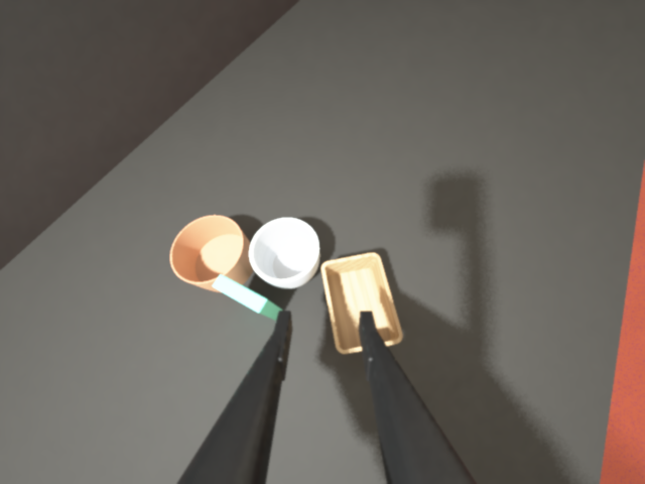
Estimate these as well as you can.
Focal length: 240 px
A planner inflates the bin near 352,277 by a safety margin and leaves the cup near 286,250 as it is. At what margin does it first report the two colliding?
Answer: about 0.5 cm
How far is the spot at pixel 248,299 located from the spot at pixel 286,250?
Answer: about 8.2 cm
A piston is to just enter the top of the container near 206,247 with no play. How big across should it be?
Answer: about 6.2 cm
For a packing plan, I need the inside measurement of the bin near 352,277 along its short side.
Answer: about 4.5 cm
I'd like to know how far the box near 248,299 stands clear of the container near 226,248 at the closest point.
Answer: about 0.7 cm
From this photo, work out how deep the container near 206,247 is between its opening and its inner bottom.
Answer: about 3.5 cm
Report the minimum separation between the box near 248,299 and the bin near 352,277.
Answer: about 4.2 cm
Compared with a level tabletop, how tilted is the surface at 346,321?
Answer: about 0 degrees
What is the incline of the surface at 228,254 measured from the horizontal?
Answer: about 0 degrees
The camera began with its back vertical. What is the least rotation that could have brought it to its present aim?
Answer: about 66 degrees
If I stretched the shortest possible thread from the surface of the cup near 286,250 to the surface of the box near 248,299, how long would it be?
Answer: about 1.3 cm
